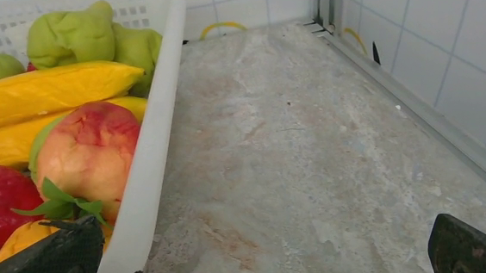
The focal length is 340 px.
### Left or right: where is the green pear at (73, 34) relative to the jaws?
My answer: left.

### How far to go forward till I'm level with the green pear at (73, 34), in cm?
Roughly 19.1 cm.

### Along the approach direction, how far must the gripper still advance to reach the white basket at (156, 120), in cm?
About 6.5 cm, forward only.

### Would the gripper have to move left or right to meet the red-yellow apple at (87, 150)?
Left for the red-yellow apple at (87, 150).

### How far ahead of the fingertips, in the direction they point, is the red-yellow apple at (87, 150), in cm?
Estimated 6.6 cm.

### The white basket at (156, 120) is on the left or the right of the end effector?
Easy: left.

